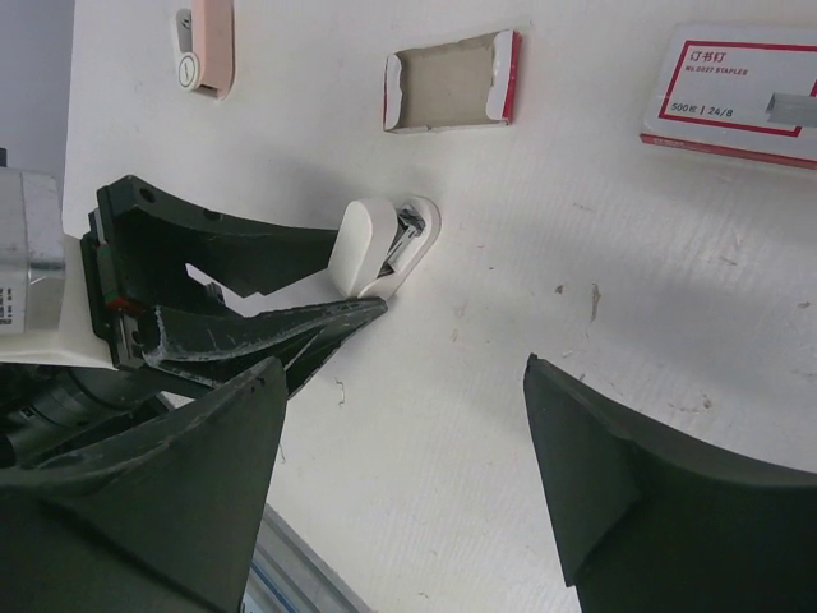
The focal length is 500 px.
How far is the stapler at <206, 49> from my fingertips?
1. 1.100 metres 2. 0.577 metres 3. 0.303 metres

3

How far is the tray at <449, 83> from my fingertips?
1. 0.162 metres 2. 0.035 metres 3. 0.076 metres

1

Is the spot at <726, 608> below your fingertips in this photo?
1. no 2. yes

2

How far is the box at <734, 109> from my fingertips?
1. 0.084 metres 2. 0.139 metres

2

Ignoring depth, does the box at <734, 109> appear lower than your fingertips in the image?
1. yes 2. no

2

